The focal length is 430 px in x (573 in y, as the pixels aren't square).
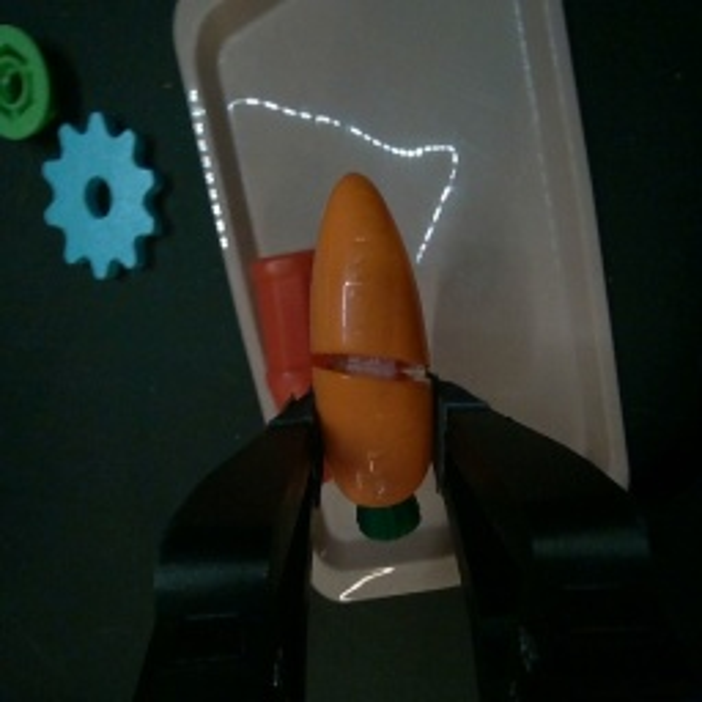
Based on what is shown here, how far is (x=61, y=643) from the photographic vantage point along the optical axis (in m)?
0.23

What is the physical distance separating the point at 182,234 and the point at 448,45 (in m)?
0.13

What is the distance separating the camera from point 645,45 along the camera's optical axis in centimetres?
16.8

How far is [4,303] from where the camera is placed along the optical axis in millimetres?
206

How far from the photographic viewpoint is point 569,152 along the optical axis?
17.0cm

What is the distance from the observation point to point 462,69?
0.17 m

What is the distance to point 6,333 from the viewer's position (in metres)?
0.21

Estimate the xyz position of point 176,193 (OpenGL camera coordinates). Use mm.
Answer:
(-78, 52, -190)

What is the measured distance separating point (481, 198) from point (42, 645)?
28.3cm

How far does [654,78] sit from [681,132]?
2.0 cm

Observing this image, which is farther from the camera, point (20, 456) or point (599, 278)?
point (20, 456)

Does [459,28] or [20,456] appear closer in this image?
[459,28]

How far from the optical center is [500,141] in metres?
0.18

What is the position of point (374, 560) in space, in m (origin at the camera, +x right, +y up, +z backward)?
(0.010, -0.074, -0.201)

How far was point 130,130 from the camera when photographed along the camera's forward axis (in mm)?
189

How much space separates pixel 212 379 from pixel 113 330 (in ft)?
0.16

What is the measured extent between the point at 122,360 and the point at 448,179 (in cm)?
16.0

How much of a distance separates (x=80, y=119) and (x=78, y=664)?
8.30 inches

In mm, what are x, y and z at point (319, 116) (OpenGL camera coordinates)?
(-14, 74, -183)

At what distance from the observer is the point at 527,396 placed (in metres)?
0.19
